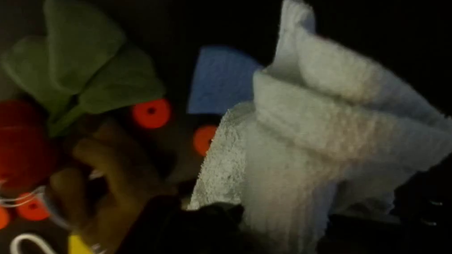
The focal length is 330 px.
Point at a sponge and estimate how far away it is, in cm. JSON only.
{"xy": [221, 80], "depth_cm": 32.3}
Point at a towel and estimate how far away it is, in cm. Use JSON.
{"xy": [322, 132], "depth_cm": 11.1}
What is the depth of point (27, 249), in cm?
39.2
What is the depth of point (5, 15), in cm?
29.0
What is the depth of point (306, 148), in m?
0.115
